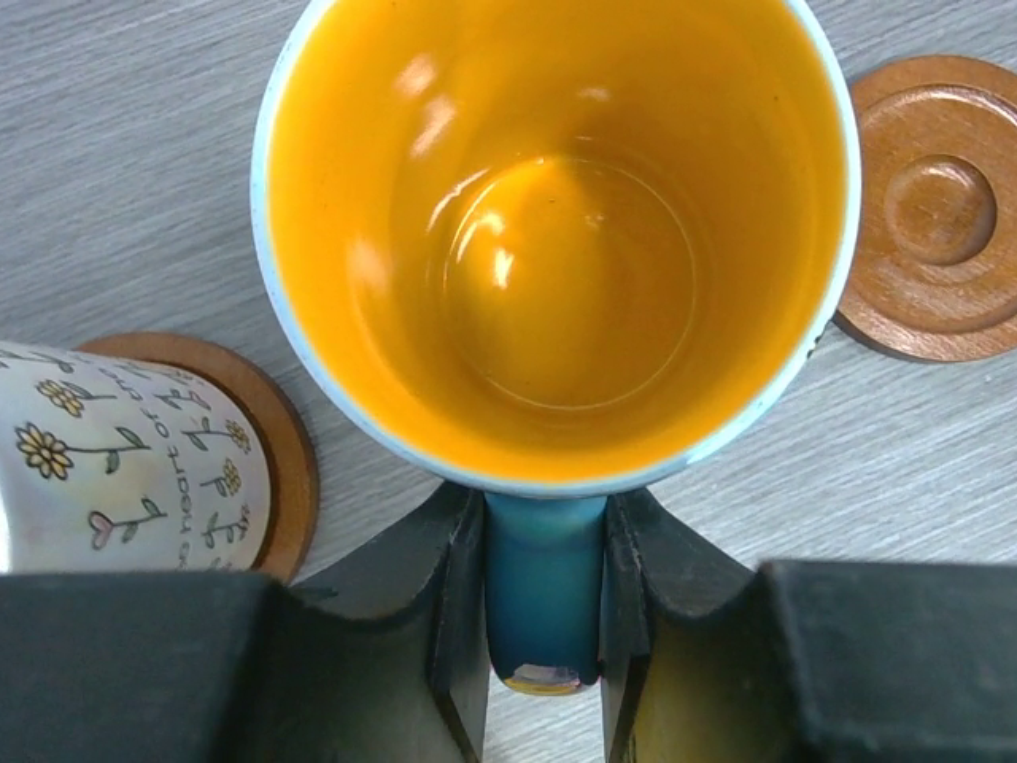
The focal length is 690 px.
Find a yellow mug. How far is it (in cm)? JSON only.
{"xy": [558, 174], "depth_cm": 14.7}
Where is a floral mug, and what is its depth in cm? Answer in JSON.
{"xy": [77, 460], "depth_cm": 13.2}
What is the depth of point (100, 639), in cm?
3.2
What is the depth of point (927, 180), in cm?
24.4
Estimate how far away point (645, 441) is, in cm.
9.7
